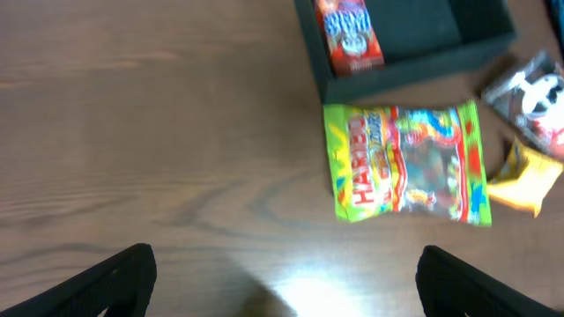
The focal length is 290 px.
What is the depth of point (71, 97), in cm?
39.4
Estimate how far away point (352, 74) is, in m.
0.312
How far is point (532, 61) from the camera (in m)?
0.297
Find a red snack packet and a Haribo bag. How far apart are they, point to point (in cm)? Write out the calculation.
Red snack packet: at (355, 52), depth ≈ 31.6 cm
Haribo bag: at (406, 162), depth ≈ 31.7 cm
Difference across the image ≈ 13.5 cm
Depth difference = 31.7 - 31.6 = 0.1 cm
Total distance = sqrt(difference across the image^2 + depth difference^2) = sqrt(13.5^2 + 0.1^2) = 13.5 cm
